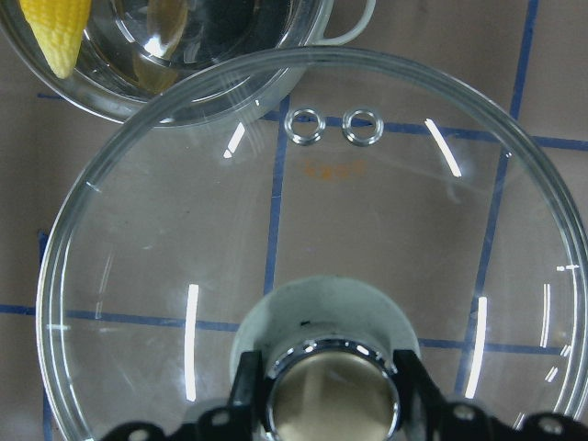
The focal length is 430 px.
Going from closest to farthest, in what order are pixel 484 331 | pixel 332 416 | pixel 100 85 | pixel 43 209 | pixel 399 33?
pixel 332 416, pixel 100 85, pixel 399 33, pixel 43 209, pixel 484 331

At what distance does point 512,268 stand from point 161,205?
0.38 m

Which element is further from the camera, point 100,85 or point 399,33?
point 399,33

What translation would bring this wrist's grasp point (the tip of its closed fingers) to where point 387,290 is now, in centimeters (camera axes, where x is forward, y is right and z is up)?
(31.7, 9.0, -2.1)

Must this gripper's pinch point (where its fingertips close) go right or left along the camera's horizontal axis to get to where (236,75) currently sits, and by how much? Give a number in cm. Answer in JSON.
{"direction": "left", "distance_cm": 3.8}

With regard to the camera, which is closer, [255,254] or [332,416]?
[332,416]

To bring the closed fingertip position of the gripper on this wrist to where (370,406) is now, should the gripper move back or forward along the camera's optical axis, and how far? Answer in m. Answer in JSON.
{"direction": "back", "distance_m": 0.030}

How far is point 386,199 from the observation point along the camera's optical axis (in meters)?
0.46

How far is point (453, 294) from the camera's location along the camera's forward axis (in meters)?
0.48

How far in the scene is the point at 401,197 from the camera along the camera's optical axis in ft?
1.51

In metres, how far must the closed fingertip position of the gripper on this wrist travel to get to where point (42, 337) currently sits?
0.13

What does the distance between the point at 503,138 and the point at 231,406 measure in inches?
6.31

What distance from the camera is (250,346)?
0.517ft

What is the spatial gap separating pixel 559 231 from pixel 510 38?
0.31 metres

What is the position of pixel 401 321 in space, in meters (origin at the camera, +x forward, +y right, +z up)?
(0.161, 0.040, -0.038)

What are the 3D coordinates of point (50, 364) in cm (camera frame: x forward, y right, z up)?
(18.8, -10.9, -6.4)

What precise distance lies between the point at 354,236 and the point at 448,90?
11.37 inches

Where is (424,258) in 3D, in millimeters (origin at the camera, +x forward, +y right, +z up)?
(471, 142, -42)

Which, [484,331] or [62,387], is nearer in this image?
[62,387]

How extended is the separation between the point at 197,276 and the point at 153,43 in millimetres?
222

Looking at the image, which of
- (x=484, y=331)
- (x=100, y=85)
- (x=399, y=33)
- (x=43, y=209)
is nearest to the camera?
(x=100, y=85)

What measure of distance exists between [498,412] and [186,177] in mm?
439

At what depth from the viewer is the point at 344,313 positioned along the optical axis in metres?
0.16

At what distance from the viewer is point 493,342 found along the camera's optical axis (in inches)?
19.48

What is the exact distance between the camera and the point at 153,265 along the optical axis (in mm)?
427

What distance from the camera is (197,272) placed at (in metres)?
0.43

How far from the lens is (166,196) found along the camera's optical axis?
0.41 m
